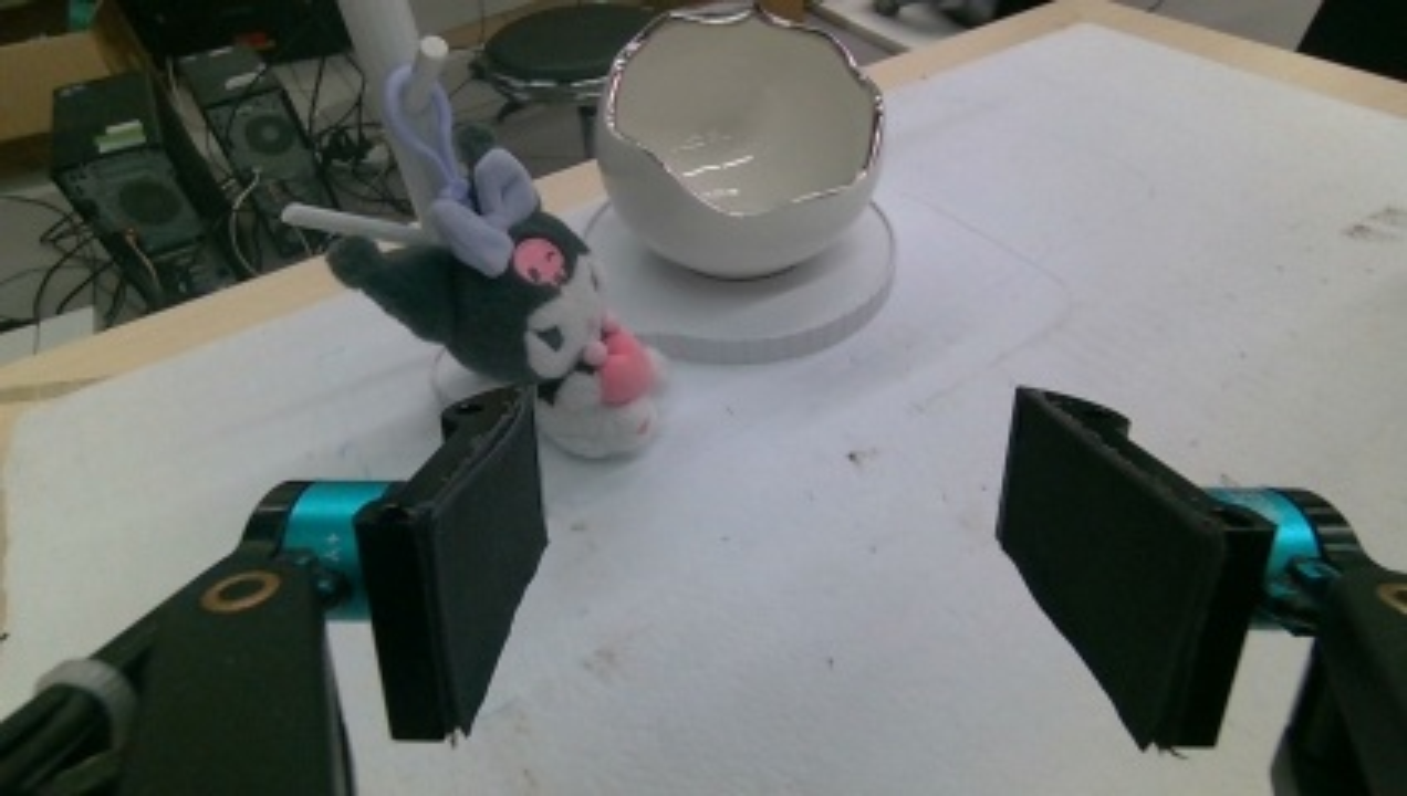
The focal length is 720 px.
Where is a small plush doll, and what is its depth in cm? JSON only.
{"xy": [489, 293], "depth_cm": 23.8}
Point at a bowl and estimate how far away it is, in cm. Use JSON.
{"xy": [741, 121], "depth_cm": 38.7}
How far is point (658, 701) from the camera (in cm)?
23.0
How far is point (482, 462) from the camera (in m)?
0.082
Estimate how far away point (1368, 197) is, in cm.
41.3
